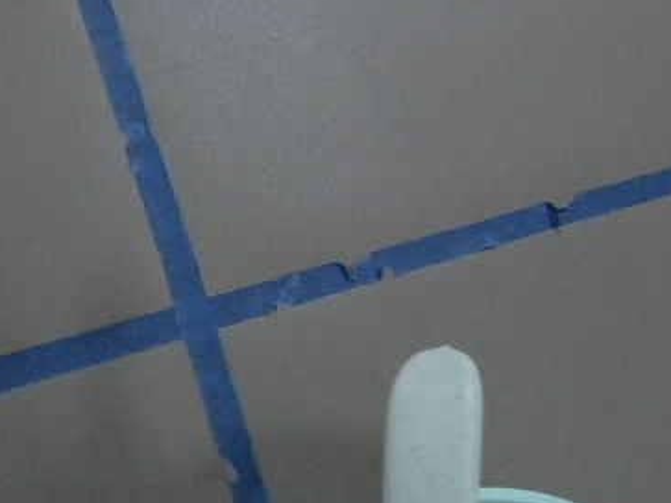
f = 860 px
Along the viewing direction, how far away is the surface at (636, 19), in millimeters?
Estimated at 327 mm.

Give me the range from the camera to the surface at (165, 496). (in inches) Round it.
I'd say 9 in.

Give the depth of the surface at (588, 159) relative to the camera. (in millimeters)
304 mm from the camera.

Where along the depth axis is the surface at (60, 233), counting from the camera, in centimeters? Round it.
Depth: 25 cm.

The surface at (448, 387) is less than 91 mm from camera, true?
no

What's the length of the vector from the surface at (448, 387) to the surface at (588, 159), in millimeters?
Approximately 191 mm.

